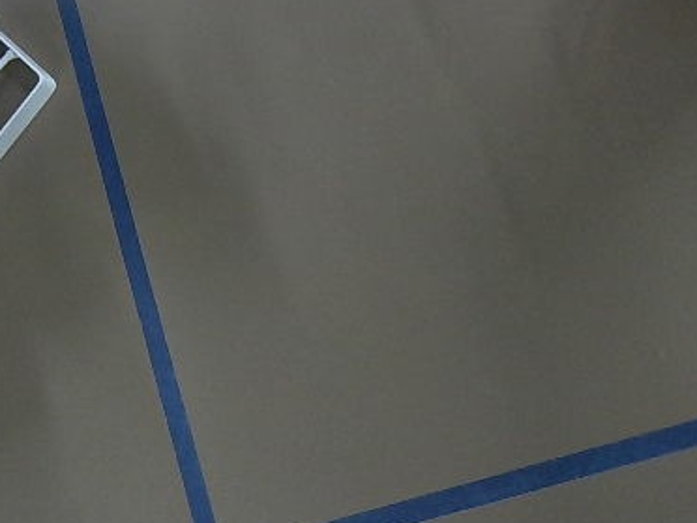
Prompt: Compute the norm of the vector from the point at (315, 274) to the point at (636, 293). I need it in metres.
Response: 0.133 metres

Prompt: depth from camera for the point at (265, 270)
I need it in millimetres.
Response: 391 millimetres

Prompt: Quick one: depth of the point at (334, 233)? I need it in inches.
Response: 15.2 inches

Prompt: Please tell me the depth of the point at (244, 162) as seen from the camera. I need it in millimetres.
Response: 395 millimetres

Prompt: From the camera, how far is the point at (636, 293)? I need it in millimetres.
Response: 364 millimetres

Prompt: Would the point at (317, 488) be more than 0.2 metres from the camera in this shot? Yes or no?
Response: yes

